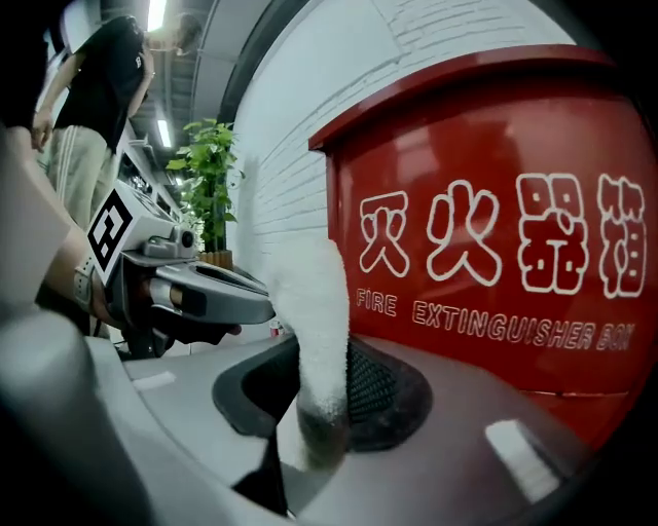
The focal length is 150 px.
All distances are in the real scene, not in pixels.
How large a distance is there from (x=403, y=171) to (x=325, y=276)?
0.338 feet

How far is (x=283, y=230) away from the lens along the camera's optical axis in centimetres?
76.7

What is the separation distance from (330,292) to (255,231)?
1.177m

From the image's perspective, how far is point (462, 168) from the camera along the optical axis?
7.6 centimetres

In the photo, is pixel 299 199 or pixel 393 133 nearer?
pixel 393 133

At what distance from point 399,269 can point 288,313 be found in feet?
0.289

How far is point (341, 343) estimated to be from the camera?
81 mm

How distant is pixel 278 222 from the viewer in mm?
802

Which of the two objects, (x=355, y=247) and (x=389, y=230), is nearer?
(x=389, y=230)

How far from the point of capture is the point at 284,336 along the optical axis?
9.0cm

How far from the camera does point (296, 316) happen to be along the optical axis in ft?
0.274

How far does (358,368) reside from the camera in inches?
2.90

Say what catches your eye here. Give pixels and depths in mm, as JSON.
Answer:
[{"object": "cloth", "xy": [307, 307], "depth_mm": 83}]

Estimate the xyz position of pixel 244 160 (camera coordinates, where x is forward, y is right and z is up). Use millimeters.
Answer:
(1310, -865, 979)

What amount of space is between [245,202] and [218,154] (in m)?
0.472

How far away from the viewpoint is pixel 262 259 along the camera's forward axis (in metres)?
1.020

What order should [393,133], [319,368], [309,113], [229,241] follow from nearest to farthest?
[319,368], [393,133], [309,113], [229,241]

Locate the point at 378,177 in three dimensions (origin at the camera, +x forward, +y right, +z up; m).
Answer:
(0.125, 0.044, 0.071)
